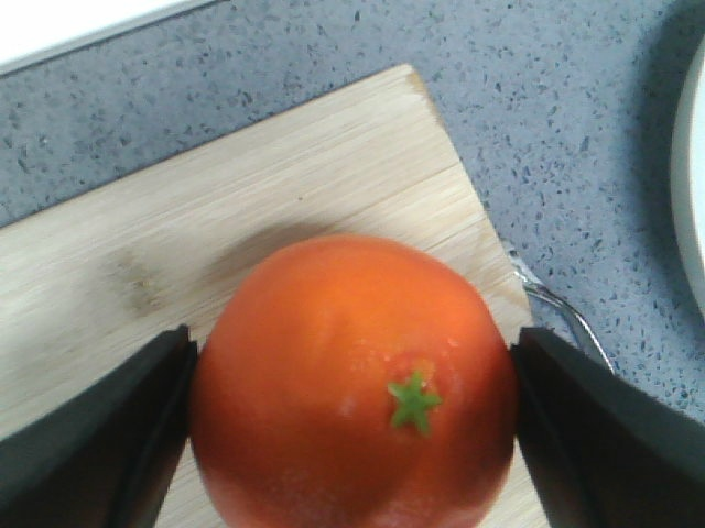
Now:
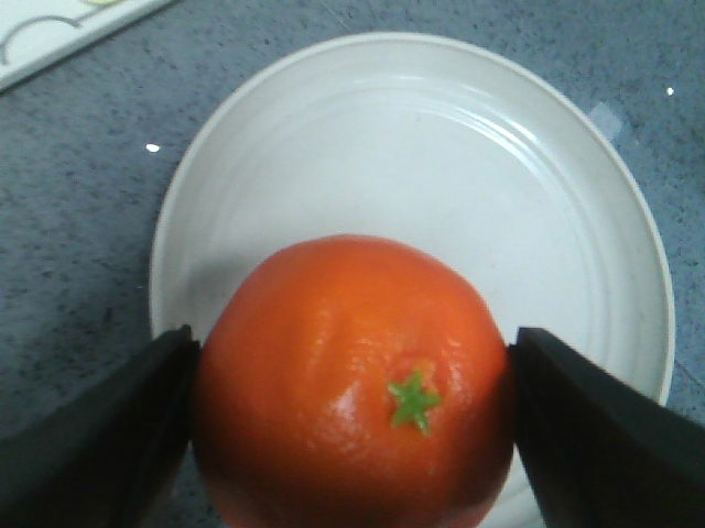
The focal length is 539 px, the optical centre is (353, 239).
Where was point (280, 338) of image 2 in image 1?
moved
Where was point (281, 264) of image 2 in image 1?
moved
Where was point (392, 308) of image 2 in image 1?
moved
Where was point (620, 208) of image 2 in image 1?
out of view
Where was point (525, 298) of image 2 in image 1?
out of view
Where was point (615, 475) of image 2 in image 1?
on the gripper
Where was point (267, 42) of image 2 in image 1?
out of view
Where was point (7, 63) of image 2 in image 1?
out of view
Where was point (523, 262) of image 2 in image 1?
out of view
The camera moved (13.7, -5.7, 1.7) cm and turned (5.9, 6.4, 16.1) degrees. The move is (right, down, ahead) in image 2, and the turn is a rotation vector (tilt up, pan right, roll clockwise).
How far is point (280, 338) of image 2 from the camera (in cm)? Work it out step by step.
In image 1: it moved, so can't triangulate
Depth ≈ 9.2 cm
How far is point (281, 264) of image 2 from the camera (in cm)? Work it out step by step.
In image 1: it moved, so can't triangulate
Depth ≈ 10.6 cm
